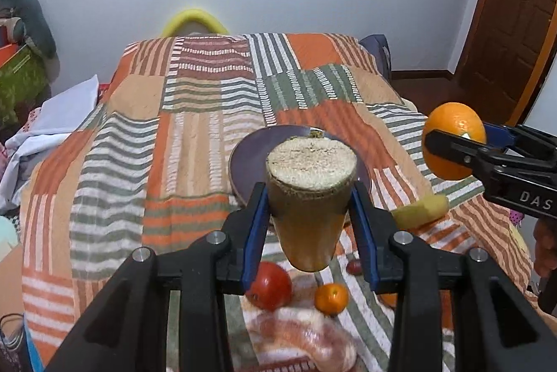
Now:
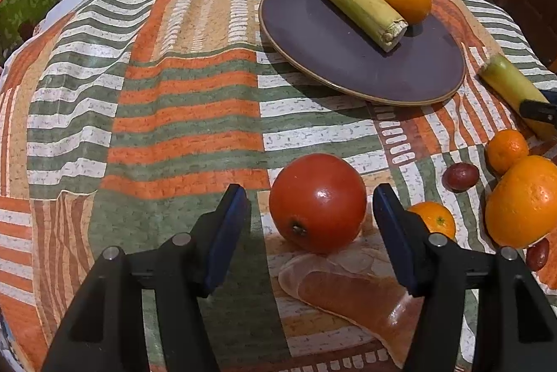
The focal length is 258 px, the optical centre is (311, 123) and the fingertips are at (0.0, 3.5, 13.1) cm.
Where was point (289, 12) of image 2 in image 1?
[249, 166]
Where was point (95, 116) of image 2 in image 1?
[129, 233]
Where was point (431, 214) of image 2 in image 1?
[330, 289]
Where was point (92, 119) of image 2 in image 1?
[127, 234]
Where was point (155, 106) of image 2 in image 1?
[169, 230]
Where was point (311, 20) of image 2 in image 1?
[265, 172]
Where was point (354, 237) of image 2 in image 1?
[284, 300]
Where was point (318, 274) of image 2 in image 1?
[270, 320]
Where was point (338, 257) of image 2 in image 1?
[279, 311]
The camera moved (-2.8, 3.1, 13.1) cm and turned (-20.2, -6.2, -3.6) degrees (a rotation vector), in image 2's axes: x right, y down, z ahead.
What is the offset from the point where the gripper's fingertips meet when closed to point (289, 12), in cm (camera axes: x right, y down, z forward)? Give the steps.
Same point in image 1: (249, 166)
Lens distortion: too large to triangulate
Depth ≈ 21.2 cm
Right of the camera ≈ -1.9 cm
Down from the camera ≈ -9.7 cm
From the fingertips = (right, down, depth) − fingertips = (-1.9, -9.7, 21.2) − (0.0, 3.5, 13.1) = (-1.9, -13.2, 8.1) cm
Between the fingers? no
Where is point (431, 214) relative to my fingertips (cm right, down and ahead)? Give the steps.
Same point in image 1: (330, 289)
Lens distortion: too large to triangulate
Depth ≈ 12.1 cm
Right of the camera ≈ 6.4 cm
Down from the camera ≈ 4.9 cm
From the fingertips = (right, down, depth) − fingertips = (6.4, 4.9, 12.1) − (0.0, 3.5, 13.1) = (6.4, 1.4, -1.0) cm
Between the fingers? no
